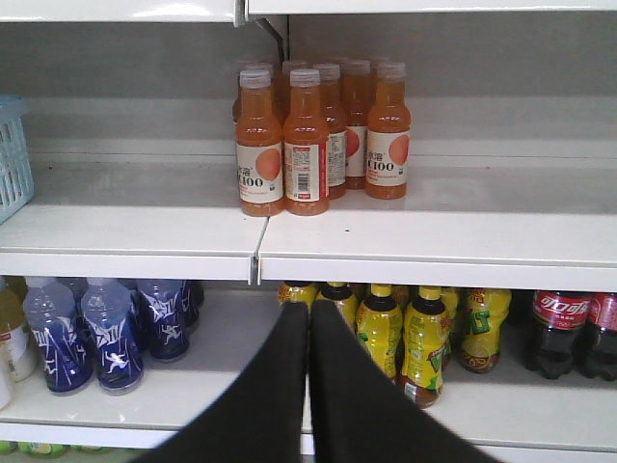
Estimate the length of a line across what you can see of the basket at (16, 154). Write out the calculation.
Physical size ≈ 16.0 cm
Edge pixels: (16, 96), (16, 210)
Size in the image = 210 − 96 = 114 px
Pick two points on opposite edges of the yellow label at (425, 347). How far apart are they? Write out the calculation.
Physical size ≈ 5.4 cm
Edge pixels: (405, 345), (443, 350)
Size in the image = √((443 − 405)² + (350 − 345)²) = 38 px
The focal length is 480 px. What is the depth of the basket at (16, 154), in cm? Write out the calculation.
Distance = focal length × physical size / size in the image = 480 × 16.0 / 114 = 67.4 cm
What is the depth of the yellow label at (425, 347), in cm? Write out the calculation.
Distance = focal length × physical size / size in the image = 480 × 5.4 / 38 = 68.2 cm
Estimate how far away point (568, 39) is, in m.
0.765
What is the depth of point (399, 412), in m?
0.071
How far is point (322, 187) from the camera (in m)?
0.671
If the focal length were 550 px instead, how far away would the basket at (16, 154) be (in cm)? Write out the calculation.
Distance = focal length × physical size / size in the image = 550 × 16.0 / 114 = 77.2 cm
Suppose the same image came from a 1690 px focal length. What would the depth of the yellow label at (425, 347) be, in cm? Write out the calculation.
Distance = focal length × physical size / size in the image = 1690 × 5.4 / 38 = 240.2 cm
